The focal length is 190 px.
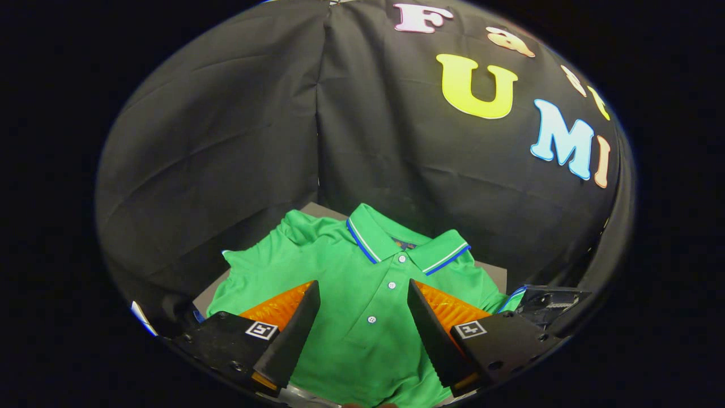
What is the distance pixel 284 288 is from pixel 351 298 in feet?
0.250

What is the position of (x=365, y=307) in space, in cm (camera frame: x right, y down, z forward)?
(-0.3, 11.2, 16.6)

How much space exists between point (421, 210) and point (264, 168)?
26.99 inches

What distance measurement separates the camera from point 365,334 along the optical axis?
5.59 inches

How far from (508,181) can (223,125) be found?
1.059 meters

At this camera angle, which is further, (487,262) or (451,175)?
(487,262)

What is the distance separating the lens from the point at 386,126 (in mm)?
650

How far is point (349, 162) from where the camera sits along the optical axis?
76.4 centimetres

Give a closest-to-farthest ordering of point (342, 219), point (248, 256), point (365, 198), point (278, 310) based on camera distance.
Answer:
1. point (278, 310)
2. point (248, 256)
3. point (342, 219)
4. point (365, 198)

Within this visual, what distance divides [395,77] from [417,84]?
0.089 m

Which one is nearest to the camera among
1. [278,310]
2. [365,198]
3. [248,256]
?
[278,310]

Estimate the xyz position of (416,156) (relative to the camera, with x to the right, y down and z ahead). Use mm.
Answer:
(191, -256, 691)

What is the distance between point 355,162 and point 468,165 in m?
0.465

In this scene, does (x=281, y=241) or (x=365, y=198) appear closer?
(x=281, y=241)

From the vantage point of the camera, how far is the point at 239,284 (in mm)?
170

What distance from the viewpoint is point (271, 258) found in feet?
0.680

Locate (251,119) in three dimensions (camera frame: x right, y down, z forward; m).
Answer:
(-0.396, -0.361, 0.463)

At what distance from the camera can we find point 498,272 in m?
0.232

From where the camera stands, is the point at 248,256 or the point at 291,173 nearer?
the point at 248,256

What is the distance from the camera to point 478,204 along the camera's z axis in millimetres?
684

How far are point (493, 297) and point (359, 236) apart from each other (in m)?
0.198

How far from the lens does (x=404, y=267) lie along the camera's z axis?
207mm

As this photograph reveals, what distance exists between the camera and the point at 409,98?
0.560m
